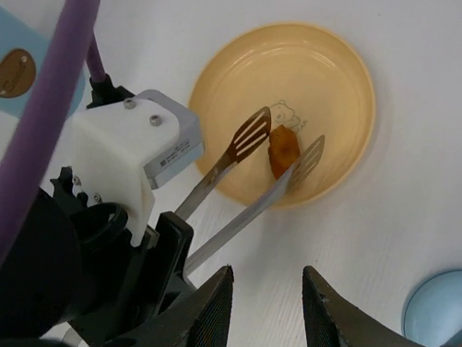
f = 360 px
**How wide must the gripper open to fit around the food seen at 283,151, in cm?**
3.1 centimetres.

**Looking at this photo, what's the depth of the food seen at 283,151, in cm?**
36.6 centimetres.

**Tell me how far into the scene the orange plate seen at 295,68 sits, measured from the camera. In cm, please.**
38.6 centimetres.

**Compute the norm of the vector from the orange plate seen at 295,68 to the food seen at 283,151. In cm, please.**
9.6 centimetres.

